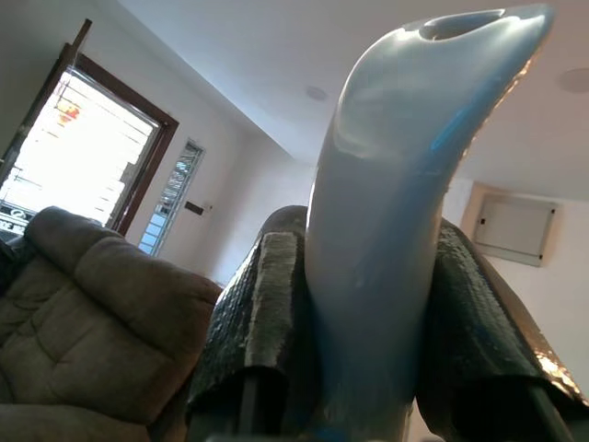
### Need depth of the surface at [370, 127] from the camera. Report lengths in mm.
I'd estimate 61 mm.

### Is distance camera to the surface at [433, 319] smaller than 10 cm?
Yes

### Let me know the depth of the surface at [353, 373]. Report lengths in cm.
About 6.2 cm.

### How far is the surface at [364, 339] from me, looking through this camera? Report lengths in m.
Depth: 0.060 m.

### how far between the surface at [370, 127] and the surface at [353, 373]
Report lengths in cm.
~4.1 cm

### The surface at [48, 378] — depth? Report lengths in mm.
Estimated at 851 mm.

